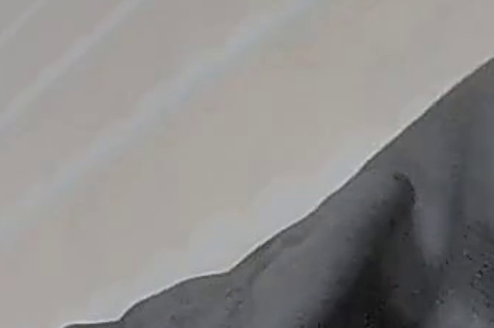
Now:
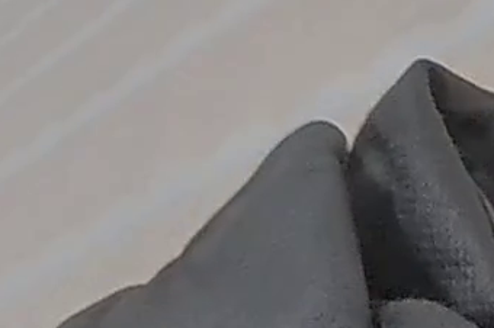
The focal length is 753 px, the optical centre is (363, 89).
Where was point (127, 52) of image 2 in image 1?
out of view
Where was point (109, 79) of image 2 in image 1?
out of view
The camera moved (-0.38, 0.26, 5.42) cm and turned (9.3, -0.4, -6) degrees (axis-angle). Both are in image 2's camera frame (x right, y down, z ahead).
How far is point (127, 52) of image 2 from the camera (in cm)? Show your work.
Same point in image 1: out of view, so can't triangulate
Depth ≈ 32.3 cm
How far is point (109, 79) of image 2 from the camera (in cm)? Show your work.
Same point in image 1: out of view, so can't triangulate
Depth ≈ 31.8 cm
